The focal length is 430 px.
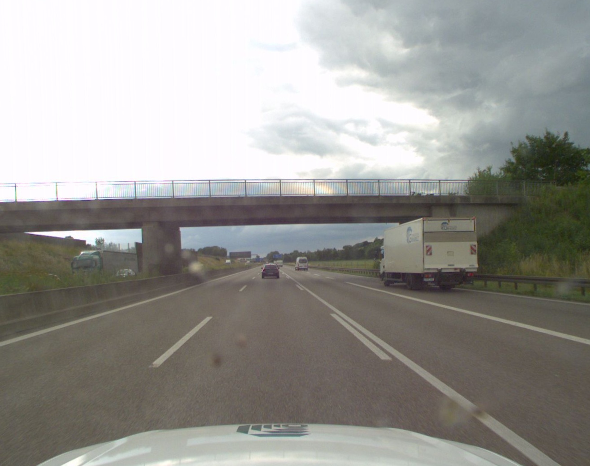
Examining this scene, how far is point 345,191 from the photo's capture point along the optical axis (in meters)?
32.4

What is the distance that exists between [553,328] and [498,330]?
1.21 meters

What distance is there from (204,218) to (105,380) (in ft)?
84.6

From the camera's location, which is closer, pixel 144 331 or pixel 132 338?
pixel 132 338

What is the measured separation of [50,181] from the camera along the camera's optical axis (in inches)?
1026

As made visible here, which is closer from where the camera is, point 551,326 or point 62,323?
point 551,326

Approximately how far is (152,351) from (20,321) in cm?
472

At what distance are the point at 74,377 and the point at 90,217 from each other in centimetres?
2579

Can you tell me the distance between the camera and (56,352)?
7340mm

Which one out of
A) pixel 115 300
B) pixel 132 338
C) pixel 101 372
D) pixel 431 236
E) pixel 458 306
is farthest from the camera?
pixel 431 236

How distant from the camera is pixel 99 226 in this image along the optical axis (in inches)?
1308

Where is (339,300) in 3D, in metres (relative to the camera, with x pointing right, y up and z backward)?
(1.70, -2.65, -17.28)

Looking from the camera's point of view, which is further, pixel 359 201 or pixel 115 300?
pixel 359 201

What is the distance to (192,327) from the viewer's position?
10.2 metres

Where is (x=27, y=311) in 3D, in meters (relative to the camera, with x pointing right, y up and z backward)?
(-6.73, -1.94, -10.33)

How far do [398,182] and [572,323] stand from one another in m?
24.1

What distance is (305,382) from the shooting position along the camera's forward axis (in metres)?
5.36

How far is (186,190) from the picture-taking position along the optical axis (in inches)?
1166

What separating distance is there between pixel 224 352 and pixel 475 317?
7156mm

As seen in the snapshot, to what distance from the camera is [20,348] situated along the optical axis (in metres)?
7.80

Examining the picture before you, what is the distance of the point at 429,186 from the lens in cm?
3403

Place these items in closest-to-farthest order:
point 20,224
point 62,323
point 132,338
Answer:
point 132,338 < point 62,323 < point 20,224

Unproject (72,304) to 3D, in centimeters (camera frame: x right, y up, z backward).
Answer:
(-687, -217, -1278)
